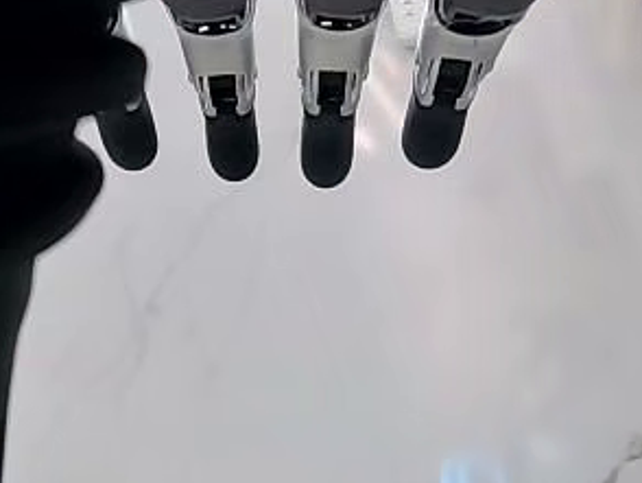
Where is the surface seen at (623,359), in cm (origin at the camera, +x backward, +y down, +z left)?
(-60.3, 9.9, -25.3)

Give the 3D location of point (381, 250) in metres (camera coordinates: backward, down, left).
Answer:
(-0.647, 0.008, -0.056)

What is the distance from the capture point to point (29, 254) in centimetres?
6.0

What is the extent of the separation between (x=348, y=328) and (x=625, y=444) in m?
0.245

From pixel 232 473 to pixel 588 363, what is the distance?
1.066 feet

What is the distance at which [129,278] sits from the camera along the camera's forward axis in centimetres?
67.3

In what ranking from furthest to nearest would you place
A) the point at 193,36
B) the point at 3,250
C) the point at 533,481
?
the point at 533,481, the point at 193,36, the point at 3,250

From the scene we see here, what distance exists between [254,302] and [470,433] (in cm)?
22.4

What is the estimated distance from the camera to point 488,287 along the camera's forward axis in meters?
0.631

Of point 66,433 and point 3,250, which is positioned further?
point 66,433

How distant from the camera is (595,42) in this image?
0.642 metres

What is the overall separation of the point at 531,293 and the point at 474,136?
0.152 meters

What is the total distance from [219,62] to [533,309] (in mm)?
524

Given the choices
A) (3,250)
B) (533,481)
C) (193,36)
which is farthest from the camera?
(533,481)

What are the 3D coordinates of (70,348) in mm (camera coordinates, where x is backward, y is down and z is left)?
(-671, 107, 249)

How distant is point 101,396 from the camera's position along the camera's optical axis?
656mm

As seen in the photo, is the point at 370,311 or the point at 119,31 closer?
the point at 119,31

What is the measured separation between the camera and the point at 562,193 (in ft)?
2.083

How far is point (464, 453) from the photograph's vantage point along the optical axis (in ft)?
1.990

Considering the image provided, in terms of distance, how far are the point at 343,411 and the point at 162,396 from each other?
173 millimetres

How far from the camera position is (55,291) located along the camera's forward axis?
26.96 inches

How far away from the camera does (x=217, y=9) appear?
121 millimetres

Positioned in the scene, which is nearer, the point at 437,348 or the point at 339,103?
the point at 339,103
